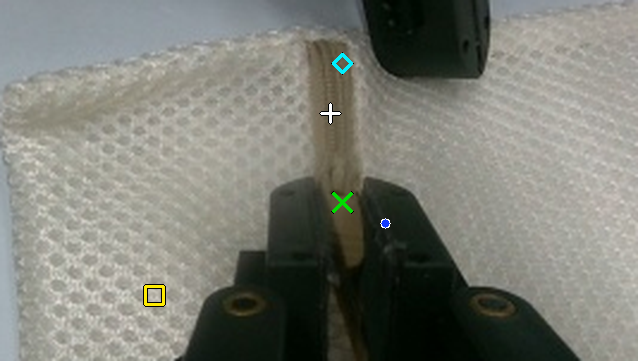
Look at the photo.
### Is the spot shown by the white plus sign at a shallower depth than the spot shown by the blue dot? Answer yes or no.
No.

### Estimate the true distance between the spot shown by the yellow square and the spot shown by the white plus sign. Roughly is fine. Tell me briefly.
That's roughly 6cm.

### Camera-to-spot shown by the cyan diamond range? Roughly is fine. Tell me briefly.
It's roughly 13cm from the lens.

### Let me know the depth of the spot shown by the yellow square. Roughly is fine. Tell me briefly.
About 10cm from the camera.

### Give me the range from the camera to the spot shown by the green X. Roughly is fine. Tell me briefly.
Its depth is about 10cm.

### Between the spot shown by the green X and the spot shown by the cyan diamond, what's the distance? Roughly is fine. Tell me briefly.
Approximately 4cm.

